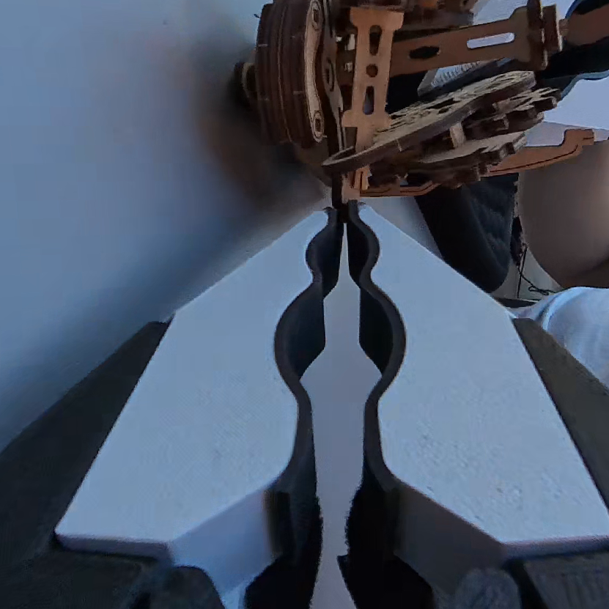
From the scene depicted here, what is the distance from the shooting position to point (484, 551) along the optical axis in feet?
0.212

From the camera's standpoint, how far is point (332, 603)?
0.161 meters

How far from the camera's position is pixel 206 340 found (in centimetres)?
9.4

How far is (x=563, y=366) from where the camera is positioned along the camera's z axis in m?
0.085

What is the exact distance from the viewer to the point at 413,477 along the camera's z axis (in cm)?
7.2

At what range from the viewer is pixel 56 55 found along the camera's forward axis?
0.365 ft

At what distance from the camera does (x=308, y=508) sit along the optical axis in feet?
0.276

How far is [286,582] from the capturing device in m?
0.145

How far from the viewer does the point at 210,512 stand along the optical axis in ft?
0.229
